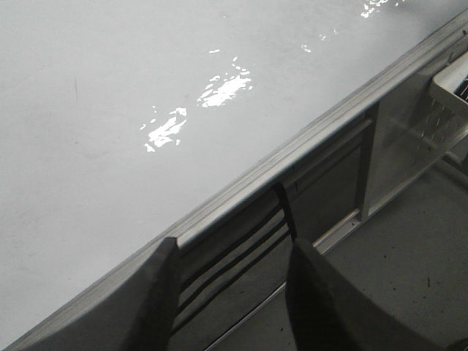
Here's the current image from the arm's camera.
How far is it, along the gripper's heading, from the fingertips to the rail located at x=292, y=161 in cm? Round it. Tell me briefly.
Estimated 19 centimetres.
teleop check: sideways distance from claw to the rail located at x=292, y=161 in cm? Round it. Tell me briefly.
5 centimetres to the right, approximately.
